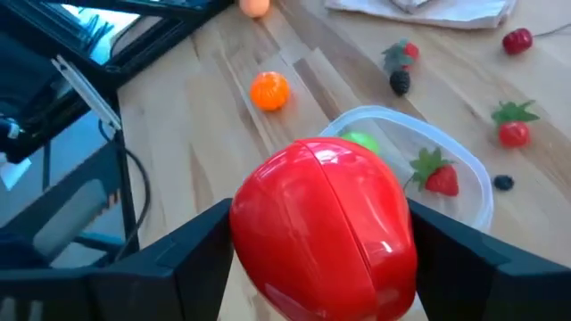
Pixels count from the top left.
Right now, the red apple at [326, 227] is 3.4 cm from the gripper tips.
